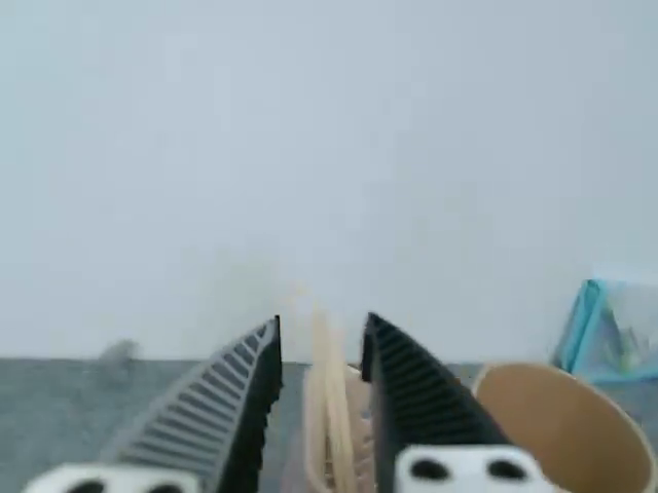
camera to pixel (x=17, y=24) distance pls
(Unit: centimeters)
30.9 centimetres

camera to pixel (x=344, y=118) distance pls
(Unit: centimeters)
36.4 centimetres

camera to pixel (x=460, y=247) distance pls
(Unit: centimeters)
44.5 centimetres

